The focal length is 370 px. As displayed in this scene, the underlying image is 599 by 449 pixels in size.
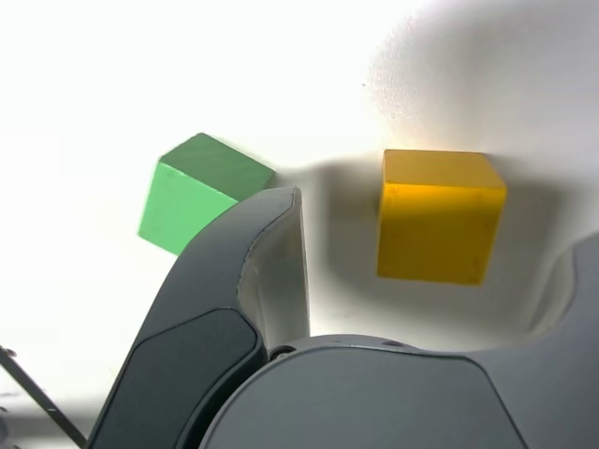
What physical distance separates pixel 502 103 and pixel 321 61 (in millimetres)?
73

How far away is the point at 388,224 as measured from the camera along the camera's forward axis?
132 millimetres

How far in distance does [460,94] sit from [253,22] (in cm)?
8.7

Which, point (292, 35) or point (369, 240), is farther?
point (369, 240)

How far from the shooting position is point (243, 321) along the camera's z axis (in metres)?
0.071

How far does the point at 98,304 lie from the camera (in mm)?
249

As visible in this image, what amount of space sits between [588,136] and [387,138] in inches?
3.02

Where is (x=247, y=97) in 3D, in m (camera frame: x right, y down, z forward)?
(-0.022, -0.056, 0.161)

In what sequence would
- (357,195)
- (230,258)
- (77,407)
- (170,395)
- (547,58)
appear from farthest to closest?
(77,407) → (357,195) → (547,58) → (230,258) → (170,395)

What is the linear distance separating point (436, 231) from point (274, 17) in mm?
104

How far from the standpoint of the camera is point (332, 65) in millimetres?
148

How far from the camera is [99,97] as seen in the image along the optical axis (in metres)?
0.175

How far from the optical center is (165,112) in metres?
0.172

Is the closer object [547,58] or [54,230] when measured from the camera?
[547,58]

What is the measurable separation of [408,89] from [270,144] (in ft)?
0.210

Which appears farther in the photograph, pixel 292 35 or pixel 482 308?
pixel 482 308

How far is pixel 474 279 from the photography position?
0.441 ft

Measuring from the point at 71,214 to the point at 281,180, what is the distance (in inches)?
5.21

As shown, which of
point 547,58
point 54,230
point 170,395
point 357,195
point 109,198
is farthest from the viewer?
point 54,230

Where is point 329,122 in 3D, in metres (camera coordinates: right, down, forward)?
(0.015, -0.045, 0.159)

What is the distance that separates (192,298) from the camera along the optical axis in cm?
7.8

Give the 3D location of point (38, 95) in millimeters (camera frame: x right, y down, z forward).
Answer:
(-129, -65, 182)

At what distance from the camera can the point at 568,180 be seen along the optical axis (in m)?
0.151
